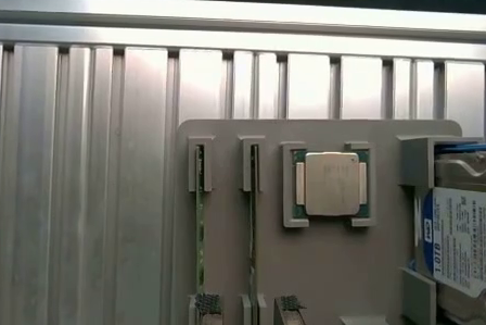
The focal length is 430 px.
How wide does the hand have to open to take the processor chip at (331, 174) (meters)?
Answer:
around 0.038 meters
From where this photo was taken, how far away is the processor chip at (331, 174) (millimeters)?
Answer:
around 292 millimeters
